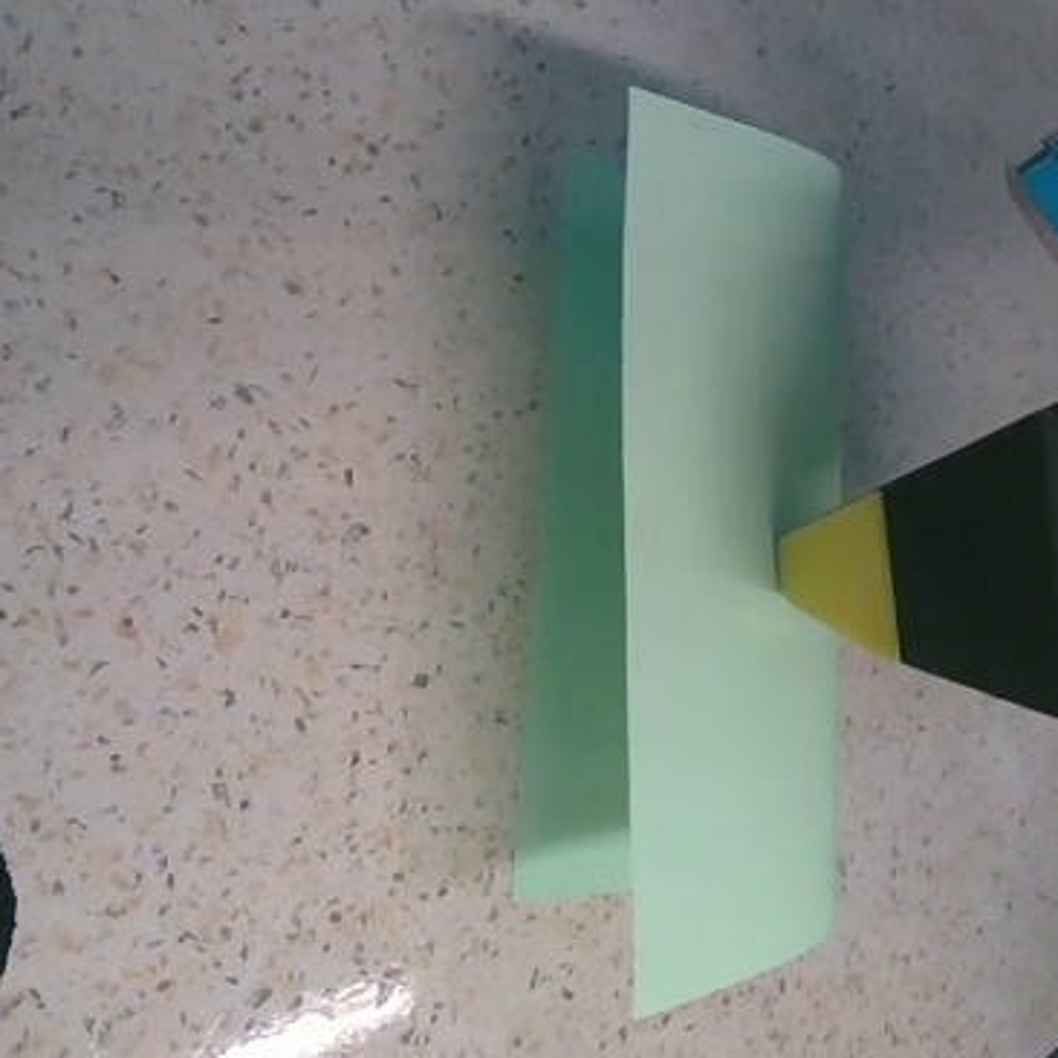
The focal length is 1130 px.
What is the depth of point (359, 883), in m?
0.237
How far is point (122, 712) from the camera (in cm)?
20.9
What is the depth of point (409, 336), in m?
0.260
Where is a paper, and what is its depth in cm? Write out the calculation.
Position in the image: (695, 400)
Endpoints: (673, 1005), (687, 109)
Span in the image = sqrt((687 - 673)^2 + (1005 - 109)^2) = 896 px
Actual span: about 19.8 cm
Depth = focal length * actual span / span in the image = 1130 * 19.8 / 896 = 25.0 cm
